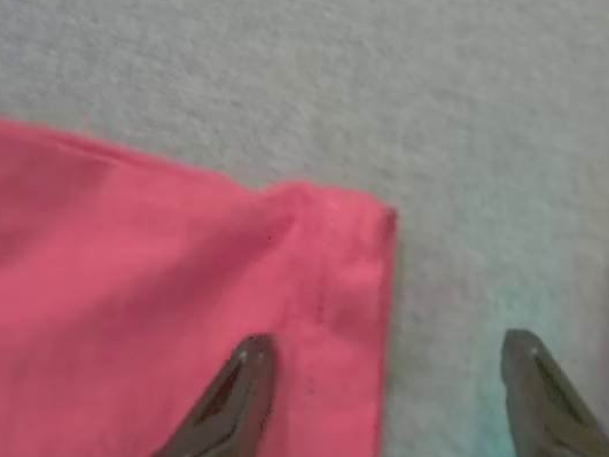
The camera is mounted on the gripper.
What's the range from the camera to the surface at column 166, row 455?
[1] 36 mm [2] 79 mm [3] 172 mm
[2] 79 mm
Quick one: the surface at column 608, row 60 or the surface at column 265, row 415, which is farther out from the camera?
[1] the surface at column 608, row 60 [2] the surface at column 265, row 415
[1] the surface at column 608, row 60
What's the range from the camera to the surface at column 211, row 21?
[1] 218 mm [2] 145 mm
[2] 145 mm
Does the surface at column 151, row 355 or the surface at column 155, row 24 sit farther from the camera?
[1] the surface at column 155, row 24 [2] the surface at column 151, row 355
[1] the surface at column 155, row 24
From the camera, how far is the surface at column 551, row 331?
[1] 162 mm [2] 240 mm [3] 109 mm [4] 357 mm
[3] 109 mm
